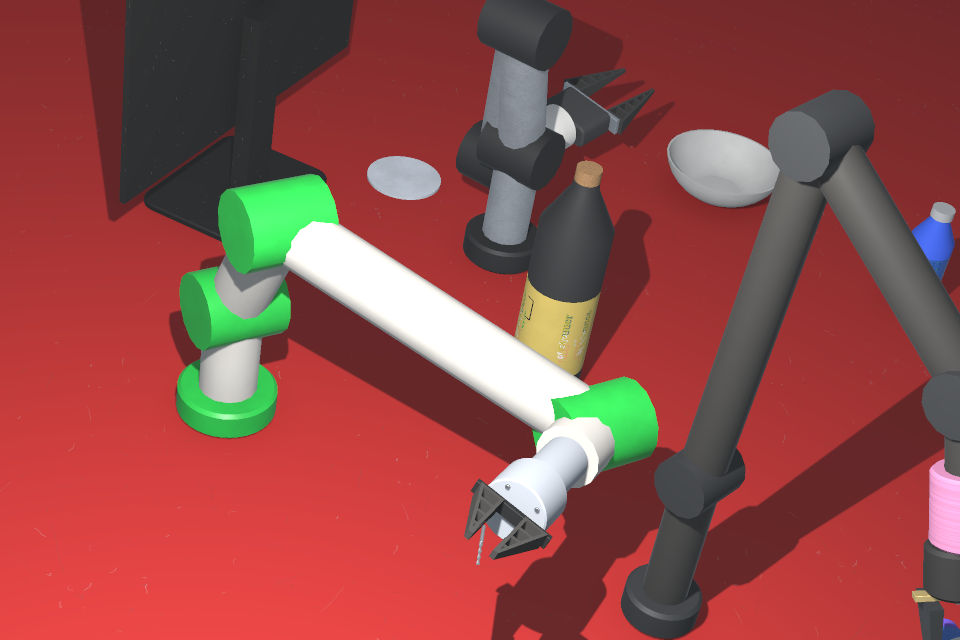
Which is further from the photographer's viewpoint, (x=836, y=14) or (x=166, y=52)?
(x=836, y=14)

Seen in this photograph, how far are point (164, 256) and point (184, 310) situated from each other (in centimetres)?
31.2

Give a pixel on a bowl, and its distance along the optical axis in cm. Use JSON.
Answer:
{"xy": [722, 167], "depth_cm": 259.3}

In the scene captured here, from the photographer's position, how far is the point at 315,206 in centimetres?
175.7

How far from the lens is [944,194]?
8.693ft

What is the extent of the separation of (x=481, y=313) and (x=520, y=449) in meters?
0.257

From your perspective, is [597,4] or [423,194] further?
[597,4]

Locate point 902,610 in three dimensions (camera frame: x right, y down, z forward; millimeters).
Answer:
(463, 318, 1924)

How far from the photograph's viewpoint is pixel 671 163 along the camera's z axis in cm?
250.0

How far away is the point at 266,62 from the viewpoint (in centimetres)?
222.6

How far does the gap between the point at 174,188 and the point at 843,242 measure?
0.940m

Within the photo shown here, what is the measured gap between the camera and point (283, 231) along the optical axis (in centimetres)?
173.8

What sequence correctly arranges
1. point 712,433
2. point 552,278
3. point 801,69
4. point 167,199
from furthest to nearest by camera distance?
point 801,69 → point 167,199 → point 552,278 → point 712,433

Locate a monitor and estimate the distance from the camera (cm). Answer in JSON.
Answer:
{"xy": [213, 91], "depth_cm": 218.8}

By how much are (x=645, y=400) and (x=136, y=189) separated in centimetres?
72.3

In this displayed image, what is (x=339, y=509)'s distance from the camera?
1.915 m

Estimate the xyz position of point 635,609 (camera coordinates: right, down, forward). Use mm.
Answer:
(162, 301, 1827)

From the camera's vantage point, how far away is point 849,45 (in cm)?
299.8

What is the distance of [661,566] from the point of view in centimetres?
180.0
